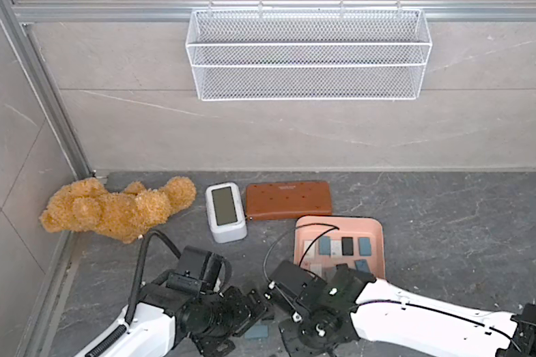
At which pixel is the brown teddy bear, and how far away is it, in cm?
(128, 214), 100.7 cm
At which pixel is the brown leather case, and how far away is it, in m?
(263, 201), 1.148 m
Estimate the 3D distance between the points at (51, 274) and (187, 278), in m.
0.579
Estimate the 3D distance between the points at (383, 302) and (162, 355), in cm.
27.5
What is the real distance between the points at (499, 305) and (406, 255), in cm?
21.0
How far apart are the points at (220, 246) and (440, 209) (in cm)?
51.5
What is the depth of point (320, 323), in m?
0.618
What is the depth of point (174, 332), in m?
0.612
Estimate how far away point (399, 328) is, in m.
0.564
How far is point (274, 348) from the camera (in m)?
0.947
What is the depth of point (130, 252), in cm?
108.5
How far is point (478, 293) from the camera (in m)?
1.022
